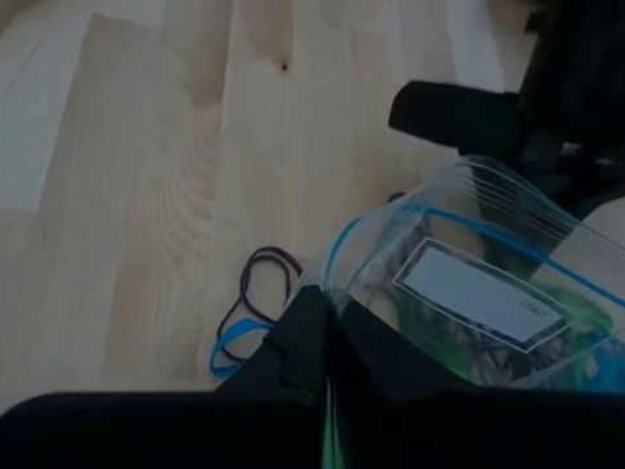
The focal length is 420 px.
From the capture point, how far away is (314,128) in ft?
0.89

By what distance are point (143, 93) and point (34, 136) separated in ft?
0.21

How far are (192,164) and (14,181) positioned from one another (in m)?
0.09

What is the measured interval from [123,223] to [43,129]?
69mm

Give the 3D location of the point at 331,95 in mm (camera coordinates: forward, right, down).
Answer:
(284, 12, -92)

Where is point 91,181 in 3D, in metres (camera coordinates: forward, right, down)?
(0.213, -0.116, -0.028)

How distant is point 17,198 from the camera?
0.20 metres

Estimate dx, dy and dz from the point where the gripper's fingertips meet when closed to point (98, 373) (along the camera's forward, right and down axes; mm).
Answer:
(72, -98, 43)

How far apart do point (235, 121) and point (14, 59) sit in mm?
127

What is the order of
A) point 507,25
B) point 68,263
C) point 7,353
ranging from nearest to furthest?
1. point 7,353
2. point 68,263
3. point 507,25

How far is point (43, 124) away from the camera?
0.706 feet

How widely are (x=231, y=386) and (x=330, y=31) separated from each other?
0.30 metres

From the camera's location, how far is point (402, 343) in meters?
0.07

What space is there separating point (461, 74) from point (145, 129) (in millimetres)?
239

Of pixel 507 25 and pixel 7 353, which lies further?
pixel 507 25

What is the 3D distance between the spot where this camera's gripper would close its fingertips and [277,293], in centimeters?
11.5

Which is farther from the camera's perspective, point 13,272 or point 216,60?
point 216,60

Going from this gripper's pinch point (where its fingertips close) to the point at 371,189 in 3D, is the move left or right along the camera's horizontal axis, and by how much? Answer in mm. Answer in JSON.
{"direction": "right", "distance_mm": 34}

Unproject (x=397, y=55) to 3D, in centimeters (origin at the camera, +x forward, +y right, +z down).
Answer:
(31.9, 6.2, -13.3)

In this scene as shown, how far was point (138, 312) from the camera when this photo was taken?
0.645 feet

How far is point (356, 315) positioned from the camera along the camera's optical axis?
86 mm

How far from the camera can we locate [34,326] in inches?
7.09

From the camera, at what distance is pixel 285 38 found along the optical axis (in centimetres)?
29.1

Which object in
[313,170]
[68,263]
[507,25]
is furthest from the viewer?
[507,25]

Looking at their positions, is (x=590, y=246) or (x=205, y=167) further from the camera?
(x=590, y=246)

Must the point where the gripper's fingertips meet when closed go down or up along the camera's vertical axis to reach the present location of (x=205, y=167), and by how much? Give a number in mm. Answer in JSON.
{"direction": "up", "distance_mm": 57}

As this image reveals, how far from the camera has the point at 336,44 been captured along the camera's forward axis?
303 mm
